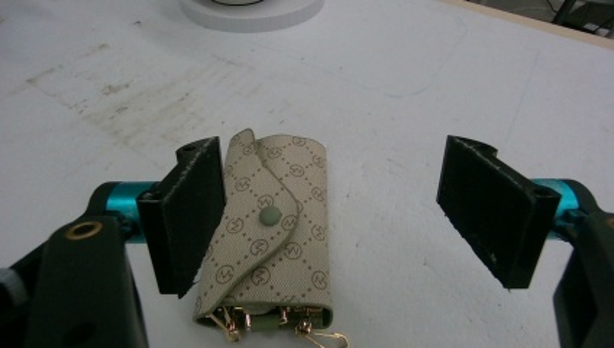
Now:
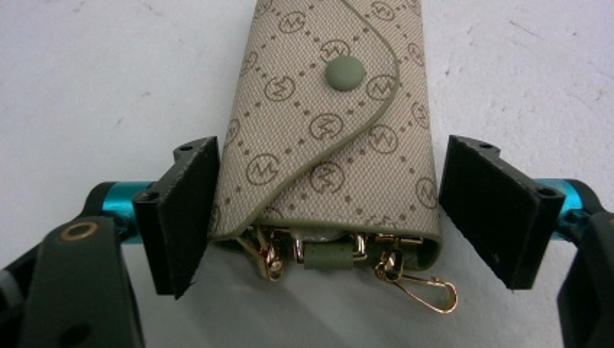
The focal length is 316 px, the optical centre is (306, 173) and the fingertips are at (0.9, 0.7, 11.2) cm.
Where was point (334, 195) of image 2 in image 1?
[264, 286]
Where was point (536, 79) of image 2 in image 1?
[402, 196]
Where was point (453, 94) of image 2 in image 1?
[351, 211]
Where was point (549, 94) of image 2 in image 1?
[410, 206]
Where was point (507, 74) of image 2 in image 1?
[385, 194]
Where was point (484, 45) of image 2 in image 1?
[371, 176]
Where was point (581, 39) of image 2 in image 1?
[430, 168]
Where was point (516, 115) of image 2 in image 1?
[389, 222]
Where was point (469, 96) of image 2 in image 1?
[361, 211]
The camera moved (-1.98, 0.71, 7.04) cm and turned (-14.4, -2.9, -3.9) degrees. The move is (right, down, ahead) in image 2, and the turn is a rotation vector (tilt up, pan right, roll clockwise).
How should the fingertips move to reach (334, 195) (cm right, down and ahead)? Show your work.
Same point in image 1: (264, 286)
Lens distortion: small
Without the rotation = (264, 286) rotated by (14.4, 2.9, 3.9) degrees = (278, 200)
Disparity in x = 278 - 334 = -56 px
Pixels from centre = 278 - 306 = -28 px
Depth = (focal length * move right - pixels from centre * move ahead) / disparity = (316 * (-1.98) - (-28) * 7.04) / (-56) = (-625.68 - (-197.12)) / (-56) = -428.56 / (-56) = 7.7 cm
Right of the camera = (x - centre x) * depth / focal length = (334 - 306) * 7.7 / 316 = 0.7 cm
Down from the camera = (y - centre y) * depth / focal length = (195 - 173) * 7.7 / 316 = 0.5 cm
Offset = (right, down, depth) - fingertips = (0.7, 0.5, 7.7) - (0.9, 0.7, 11.2) = (-0.2, -0.2, -3.5) cm
Is that point where the fingertips would close? maybe
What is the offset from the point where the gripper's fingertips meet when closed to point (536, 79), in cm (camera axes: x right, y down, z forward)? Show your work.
Same point in image 1: (402, 196)
Lens distortion: small
Without the rotation = (402, 196) rotated by (14.4, 2.9, 3.9) degrees = (422, 123)
Disparity in x = 422 - 536 = -114 px
Pixels from centre = 422 - 306 = 116 px
Depth = (focal length * move right - pixels from centre * move ahead) / disparity = (316 * (-1.98) - 116 * 7.04) / (-114) = (-625.68 - 816.64) / (-114) = -1442.32 / (-114) = 12.7 cm
Right of the camera = (x - centre x) * depth / focal length = (536 - 306) * 12.7 / 316 = 9.2 cm
Down from the camera = (y - centre y) * depth / focal length = (79 - 173) * 12.7 / 316 = -3.8 cm
Offset = (right, down, depth) - fingertips = (9.2, -3.8, 12.7) - (0.9, 0.7, 11.2) = (8.3, -4.5, 1.5) cm
Is that point where the fingertips would close? no
